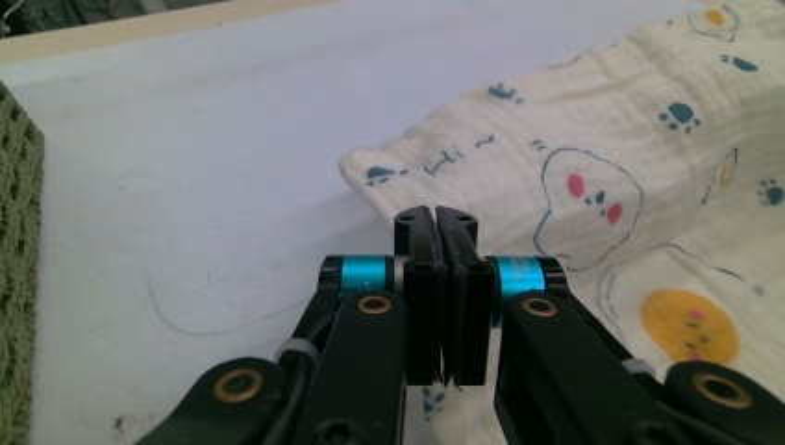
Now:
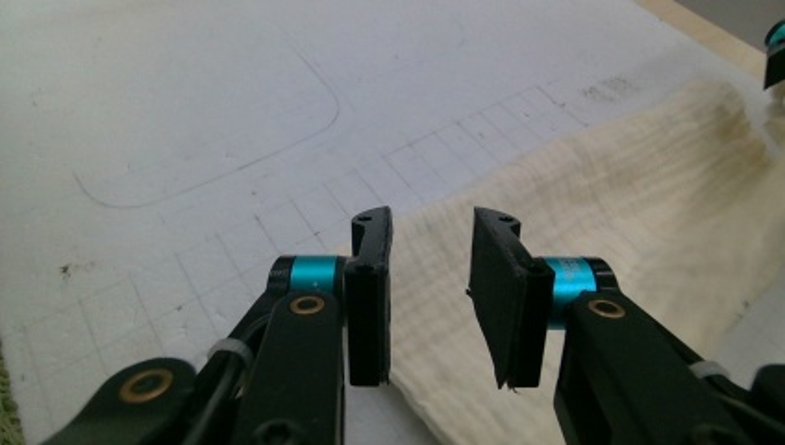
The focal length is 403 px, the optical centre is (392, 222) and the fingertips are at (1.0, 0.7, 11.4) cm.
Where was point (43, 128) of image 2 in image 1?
[126, 219]
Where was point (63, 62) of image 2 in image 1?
[158, 137]
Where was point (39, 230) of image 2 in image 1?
[100, 360]
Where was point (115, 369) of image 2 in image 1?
out of view
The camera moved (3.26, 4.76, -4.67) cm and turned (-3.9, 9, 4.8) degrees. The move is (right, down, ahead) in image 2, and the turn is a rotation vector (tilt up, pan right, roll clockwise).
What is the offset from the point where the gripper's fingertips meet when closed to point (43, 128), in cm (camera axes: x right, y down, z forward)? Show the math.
Match in image 1: (126, 219)
Lens distortion: small
Without the rotation = (126, 219) rotated by (3.9, -9, -4.8) degrees = (23, 217)
Disparity in y = 217 - 128 = 89 px
Pixels from centre = 217 - 222 = -5 px
Depth = (focal length · move down - pixels from centre · move ahead) / disparity = (403 · 4.76 - (-5) · (-4.67)) / 89 = (1918.28 - 23.35) / 89 = 1894.93 / 89 = 21.3 cm
Right of the camera ≈ -18.7 cm
Down from the camera ≈ -5.0 cm
From the fingertips = (right, down, depth) - fingertips = (-18.7, -5.0, 21.3) - (1.0, 0.7, 11.4) = (-19.7, -5.7, 9.9) cm
Between the fingers? no
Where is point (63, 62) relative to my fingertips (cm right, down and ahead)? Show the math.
Match in image 1: (158, 137)
Lens distortion: small
Without the rotation = (158, 137) rotated by (3.9, -9, -4.8) degrees = (50, 122)
Disparity in y = 122 - 62 = 60 px
Pixels from centre = 122 - 222 = -100 px
Depth = (focal length · move down - pixels from centre · move ahead) / disparity = (403 · 4.76 - (-100) · (-4.67)) / 60 = (1918.28 - 467) / 60 = 1451.28 / 60 = 24.2 cm
Right of the camera ≈ -20.0 cm
Down from the camera ≈ -9.7 cm
From the fingertips = (right, down, depth) - fingertips = (-20.0, -9.7, 24.2) - (1.0, 0.7, 11.4) = (-21.0, -10.4, 12.8) cm
Between the fingers? no
